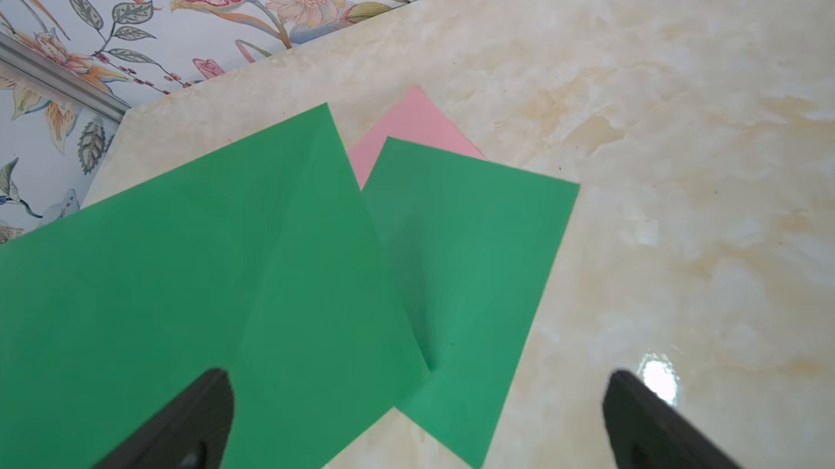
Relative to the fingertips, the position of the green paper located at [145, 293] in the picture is higher.
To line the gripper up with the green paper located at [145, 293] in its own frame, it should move 12.1 cm to the left and 3.1 cm down.
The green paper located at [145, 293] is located 14.2 cm from the end effector's fingertips.
